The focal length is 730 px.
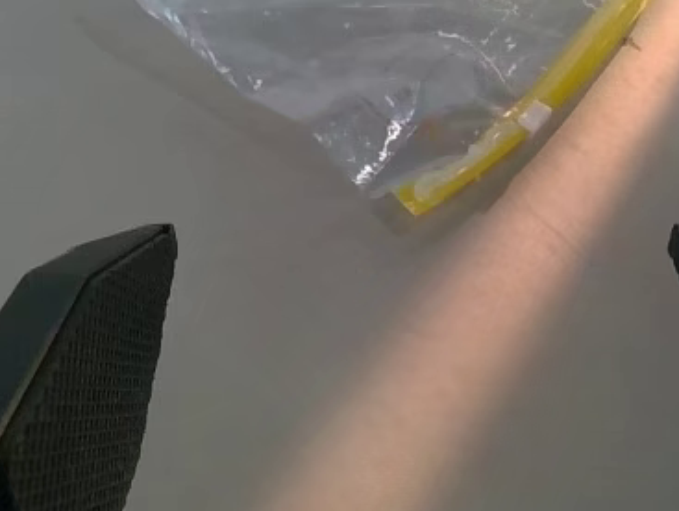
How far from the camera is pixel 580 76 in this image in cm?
24.1

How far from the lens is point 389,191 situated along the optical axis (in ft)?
0.671

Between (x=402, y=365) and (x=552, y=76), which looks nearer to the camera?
(x=402, y=365)

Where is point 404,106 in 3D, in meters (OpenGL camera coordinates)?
(0.020, 0.047, -0.225)

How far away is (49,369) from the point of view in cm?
6.5

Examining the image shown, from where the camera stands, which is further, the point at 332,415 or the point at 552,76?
the point at 552,76

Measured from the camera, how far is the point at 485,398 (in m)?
0.168

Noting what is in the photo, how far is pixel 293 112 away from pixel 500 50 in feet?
0.264

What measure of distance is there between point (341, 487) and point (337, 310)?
4.3 cm

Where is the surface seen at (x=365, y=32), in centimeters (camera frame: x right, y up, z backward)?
(0.9, 7.7, -24.3)

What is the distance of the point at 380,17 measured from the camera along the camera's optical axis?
249mm

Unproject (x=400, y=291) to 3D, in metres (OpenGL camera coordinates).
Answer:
(0.015, -0.009, -0.185)

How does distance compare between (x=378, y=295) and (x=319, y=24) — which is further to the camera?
(x=319, y=24)

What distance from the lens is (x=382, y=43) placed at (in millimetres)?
241

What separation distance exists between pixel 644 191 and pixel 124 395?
17.6 cm

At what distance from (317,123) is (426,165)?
0.035 metres

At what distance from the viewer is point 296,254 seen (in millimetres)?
189

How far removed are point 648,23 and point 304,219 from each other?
0.165 meters

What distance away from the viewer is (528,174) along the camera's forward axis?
0.213 m

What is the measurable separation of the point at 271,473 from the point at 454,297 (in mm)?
63

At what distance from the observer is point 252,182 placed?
7.94 inches
